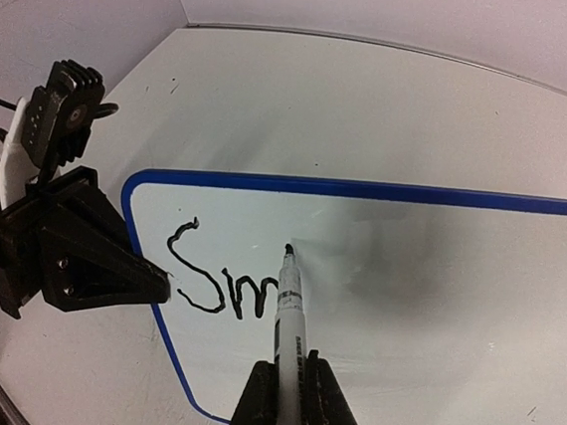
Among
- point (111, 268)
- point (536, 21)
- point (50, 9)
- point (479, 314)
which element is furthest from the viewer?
point (50, 9)

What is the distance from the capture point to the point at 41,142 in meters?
0.140

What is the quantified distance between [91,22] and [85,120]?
500 mm

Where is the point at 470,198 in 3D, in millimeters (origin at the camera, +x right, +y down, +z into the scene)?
(69, -5, 114)

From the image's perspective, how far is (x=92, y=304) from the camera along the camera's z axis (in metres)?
0.181

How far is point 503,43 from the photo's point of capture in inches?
16.09

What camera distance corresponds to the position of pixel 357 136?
1.308ft

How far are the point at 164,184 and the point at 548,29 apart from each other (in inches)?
21.34

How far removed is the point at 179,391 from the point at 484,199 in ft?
0.965

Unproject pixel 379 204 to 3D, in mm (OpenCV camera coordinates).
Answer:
(36, -3, 126)

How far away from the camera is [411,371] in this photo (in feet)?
0.529

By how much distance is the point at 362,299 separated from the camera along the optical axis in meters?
0.148

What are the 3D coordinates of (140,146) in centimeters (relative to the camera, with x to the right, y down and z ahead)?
(-20.7, -9.4, 46.1)

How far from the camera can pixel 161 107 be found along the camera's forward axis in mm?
501

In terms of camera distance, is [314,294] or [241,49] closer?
[314,294]

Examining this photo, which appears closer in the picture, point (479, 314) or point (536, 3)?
point (479, 314)

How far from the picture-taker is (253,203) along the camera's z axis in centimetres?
14.2

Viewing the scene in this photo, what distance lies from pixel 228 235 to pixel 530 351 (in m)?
0.166

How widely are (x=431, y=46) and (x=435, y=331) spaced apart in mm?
509

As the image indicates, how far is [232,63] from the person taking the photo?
53.1cm

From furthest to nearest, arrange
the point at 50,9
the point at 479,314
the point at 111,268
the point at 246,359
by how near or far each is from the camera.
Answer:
1. the point at 50,9
2. the point at 246,359
3. the point at 111,268
4. the point at 479,314

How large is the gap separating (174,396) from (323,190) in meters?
0.260

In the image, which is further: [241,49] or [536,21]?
[241,49]
